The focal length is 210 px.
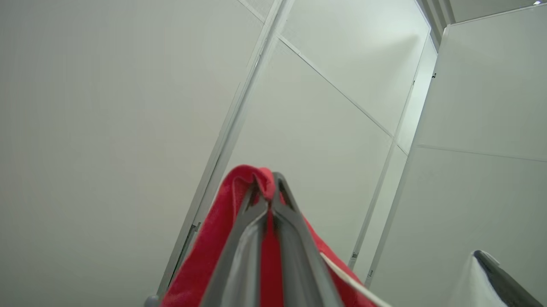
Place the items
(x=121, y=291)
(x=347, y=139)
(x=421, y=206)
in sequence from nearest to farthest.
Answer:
(x=121, y=291) < (x=421, y=206) < (x=347, y=139)

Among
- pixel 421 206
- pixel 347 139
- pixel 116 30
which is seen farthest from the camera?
pixel 347 139

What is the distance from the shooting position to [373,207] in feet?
4.13

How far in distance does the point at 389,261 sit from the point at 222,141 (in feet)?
2.68

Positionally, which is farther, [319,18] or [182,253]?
[319,18]

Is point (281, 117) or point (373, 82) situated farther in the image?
point (373, 82)

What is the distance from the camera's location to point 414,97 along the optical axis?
1.26 metres

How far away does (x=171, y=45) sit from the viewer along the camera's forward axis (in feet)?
1.93

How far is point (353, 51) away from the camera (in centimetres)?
97.3

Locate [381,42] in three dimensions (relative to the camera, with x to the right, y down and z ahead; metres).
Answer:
(0.560, -0.626, 1.068)

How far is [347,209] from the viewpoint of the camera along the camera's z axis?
1140 mm

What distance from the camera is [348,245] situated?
3.908ft

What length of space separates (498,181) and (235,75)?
0.98m

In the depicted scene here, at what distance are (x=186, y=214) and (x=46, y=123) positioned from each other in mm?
422

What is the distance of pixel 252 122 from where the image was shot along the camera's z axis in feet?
2.50

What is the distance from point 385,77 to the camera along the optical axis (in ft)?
3.69

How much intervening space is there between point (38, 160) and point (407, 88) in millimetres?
1620

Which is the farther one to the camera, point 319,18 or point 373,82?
point 373,82

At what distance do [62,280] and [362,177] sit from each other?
49.59 inches

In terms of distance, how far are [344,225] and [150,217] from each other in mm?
934

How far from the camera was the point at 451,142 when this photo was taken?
0.82 meters

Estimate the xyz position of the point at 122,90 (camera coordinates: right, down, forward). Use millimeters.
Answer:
(-397, -193, 542)

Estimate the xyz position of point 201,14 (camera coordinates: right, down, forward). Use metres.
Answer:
(-0.217, -0.447, 0.617)
